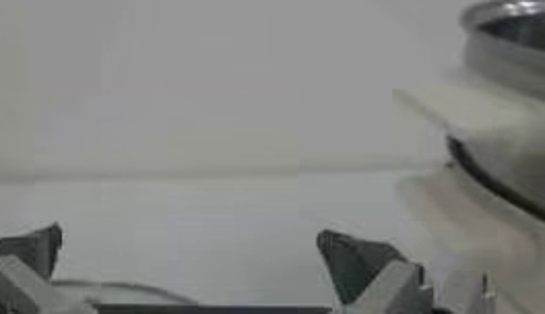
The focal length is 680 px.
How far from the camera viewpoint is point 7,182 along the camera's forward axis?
2.226 feet

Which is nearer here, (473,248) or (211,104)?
(473,248)

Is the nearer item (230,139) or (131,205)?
(131,205)

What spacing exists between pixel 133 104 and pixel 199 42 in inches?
3.65

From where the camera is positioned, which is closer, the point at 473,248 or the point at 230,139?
the point at 473,248

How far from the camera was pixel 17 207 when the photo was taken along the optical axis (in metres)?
0.627

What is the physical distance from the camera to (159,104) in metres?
0.683

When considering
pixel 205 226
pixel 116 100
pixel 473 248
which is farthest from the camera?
pixel 116 100

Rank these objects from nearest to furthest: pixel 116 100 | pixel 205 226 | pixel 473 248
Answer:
pixel 473 248 < pixel 205 226 < pixel 116 100

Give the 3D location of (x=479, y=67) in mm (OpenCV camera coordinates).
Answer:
(103, -46, 359)

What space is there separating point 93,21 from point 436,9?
1.107 ft

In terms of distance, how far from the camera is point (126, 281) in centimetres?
52.6

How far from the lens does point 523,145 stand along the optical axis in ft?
1.036

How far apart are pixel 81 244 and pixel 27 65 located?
19.7 centimetres

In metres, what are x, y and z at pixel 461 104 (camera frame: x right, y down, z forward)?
(0.086, -0.025, 0.332)

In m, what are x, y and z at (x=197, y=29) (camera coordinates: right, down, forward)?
(-0.075, -0.125, 0.659)

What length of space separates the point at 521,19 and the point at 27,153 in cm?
48.0

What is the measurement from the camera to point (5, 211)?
61.7 cm

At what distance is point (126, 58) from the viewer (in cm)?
66.0

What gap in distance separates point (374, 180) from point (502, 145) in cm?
39.2

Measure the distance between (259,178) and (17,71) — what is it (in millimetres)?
267

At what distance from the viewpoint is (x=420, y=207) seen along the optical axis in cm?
37.9

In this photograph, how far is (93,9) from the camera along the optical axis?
2.085 feet
